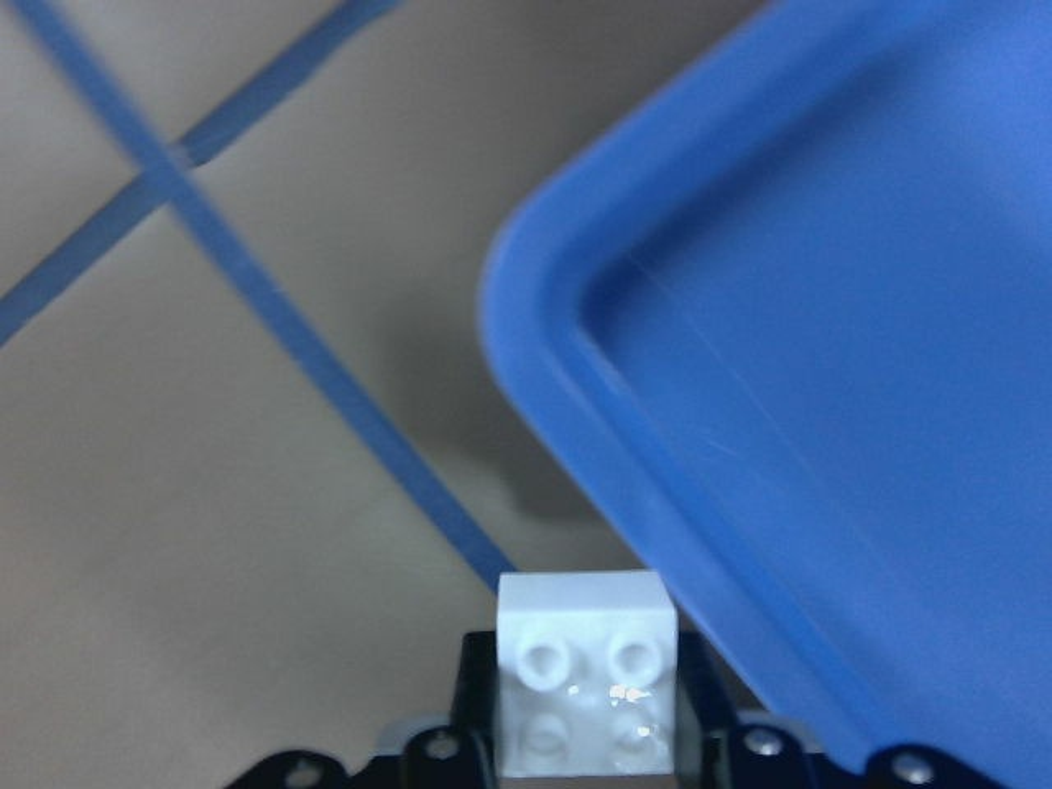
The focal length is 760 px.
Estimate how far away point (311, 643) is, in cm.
23.1
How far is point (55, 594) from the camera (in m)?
0.230
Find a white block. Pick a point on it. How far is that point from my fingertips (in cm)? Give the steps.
Where the fingertips would meet: pixel (589, 671), depth ≈ 16.0 cm
White block: pixel (585, 640), depth ≈ 13.5 cm
Forward = object depth - fingertip depth = 13.5 - 16.0 = -2.5 cm
Right of the fingertips ≈ -0.3 cm
Down from the fingertips ≈ -1.4 cm
Straight-line distance = √(forward² + right² + down²) = √((-2.5)² + (-0.3)² + (-1.4)²) = 2.9 cm
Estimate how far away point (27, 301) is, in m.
0.219
